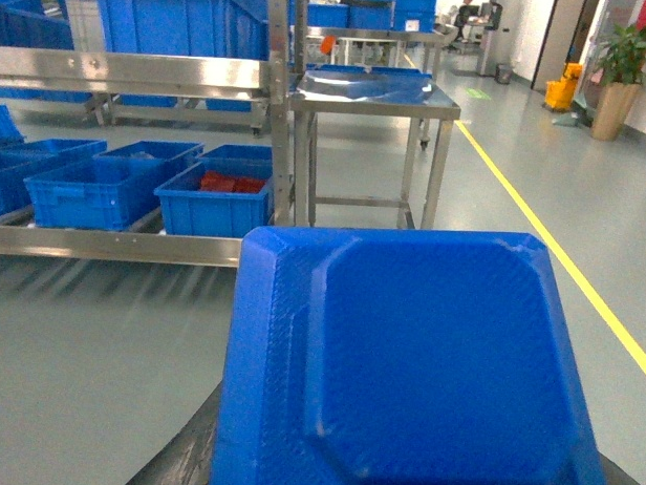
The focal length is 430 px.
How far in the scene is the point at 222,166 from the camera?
180.7 cm

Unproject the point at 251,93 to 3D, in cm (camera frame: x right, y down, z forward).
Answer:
(-19.6, -40.5, 117.5)

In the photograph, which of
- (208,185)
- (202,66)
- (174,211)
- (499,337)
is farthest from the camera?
(208,185)

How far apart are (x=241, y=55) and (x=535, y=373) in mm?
1386

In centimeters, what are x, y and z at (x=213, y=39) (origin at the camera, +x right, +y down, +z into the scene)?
(-28.4, -52.7, 112.1)

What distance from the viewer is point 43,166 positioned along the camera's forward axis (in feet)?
5.732

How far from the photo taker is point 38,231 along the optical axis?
142.4 centimetres

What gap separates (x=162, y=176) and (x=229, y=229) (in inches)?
21.32

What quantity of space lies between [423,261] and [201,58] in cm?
120.4

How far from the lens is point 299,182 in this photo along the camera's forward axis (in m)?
1.506

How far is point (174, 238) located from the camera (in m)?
1.419

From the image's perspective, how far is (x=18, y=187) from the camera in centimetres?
161.4

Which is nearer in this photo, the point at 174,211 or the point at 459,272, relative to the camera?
the point at 459,272

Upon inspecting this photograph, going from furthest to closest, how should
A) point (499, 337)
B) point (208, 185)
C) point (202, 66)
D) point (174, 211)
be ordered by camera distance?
point (208, 185)
point (174, 211)
point (202, 66)
point (499, 337)

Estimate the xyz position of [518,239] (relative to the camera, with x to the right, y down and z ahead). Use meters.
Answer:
(0.033, 0.000, 0.070)

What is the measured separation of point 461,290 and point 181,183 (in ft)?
5.354

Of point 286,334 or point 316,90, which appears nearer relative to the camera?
point 286,334

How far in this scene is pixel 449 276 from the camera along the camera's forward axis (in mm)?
64

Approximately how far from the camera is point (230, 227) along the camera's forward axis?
1.426m

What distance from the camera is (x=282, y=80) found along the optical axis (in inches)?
50.00

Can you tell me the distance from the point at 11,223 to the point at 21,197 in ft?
0.506

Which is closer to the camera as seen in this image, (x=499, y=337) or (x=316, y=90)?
(x=499, y=337)
